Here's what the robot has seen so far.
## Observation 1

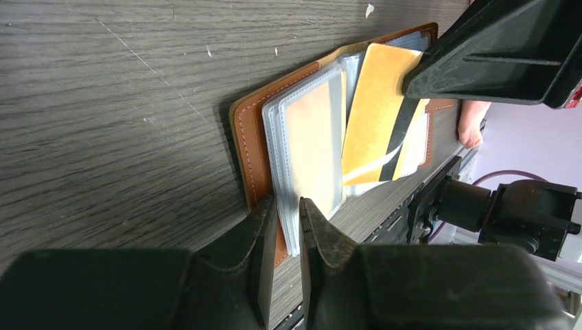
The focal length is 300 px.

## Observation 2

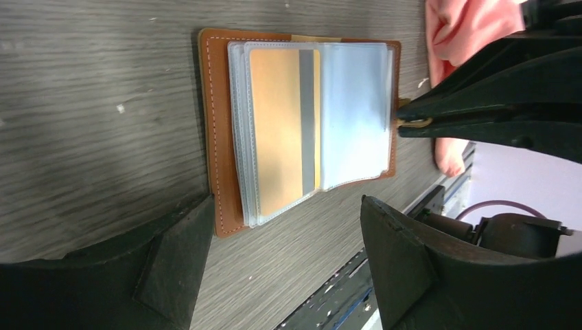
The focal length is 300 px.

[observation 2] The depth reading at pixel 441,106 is 18.0 centimetres.
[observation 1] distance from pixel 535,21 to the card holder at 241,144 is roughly 16.5 centimetres
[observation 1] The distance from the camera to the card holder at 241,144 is 12.2 centimetres.
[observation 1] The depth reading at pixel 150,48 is 9.0 centimetres.
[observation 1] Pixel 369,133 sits 18.2 centimetres from the camera.
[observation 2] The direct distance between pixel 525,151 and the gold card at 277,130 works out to 59.7 centimetres.
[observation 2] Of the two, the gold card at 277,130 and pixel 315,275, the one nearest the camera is the gold card at 277,130.
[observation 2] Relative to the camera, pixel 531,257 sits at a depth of 29.2 centimetres.
